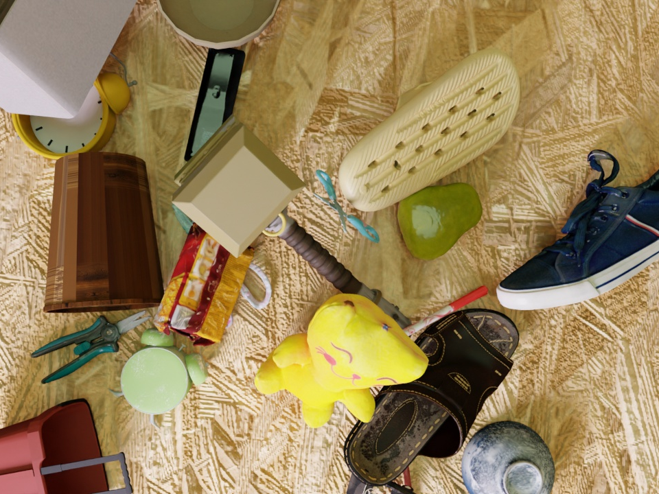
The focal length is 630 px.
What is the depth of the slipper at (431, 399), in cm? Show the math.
Opposite edges: (494, 311), (364, 489)
Actual size across the view ≈ 26.0 cm
Size in the image = √((494 - 364)² + (489 - 311)²) = 220 px
Distance from the camera = focal length · actual size / size in the image = 630 · 26.0 / 220 = 74.5 cm
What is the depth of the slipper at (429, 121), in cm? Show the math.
Opposite edges: (344, 196), (518, 75)
Actual size across the view ≈ 25.5 cm
Size in the image = √((518 - 344)² + (196 - 75)²) = 212 px
Distance from the camera = focal length · actual size / size in the image = 630 · 25.5 / 212 = 75.8 cm
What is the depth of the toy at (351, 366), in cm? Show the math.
Opposite edges: (302, 417), (399, 325)
Actual size across the view ≈ 14.9 cm
Size in the image = √((399 - 302)² + (417 - 325)²) = 134 px
Distance from the camera = focal length · actual size / size in the image = 630 · 14.9 / 134 = 70.1 cm
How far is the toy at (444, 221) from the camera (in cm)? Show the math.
Opposite edges: (402, 238), (479, 197)
Actual size across the view ≈ 10.6 cm
Size in the image = √((479 - 402)² + (238 - 197)²) = 87 px
Distance from the camera = focal length · actual size / size in the image = 630 · 10.6 / 87 = 76.8 cm
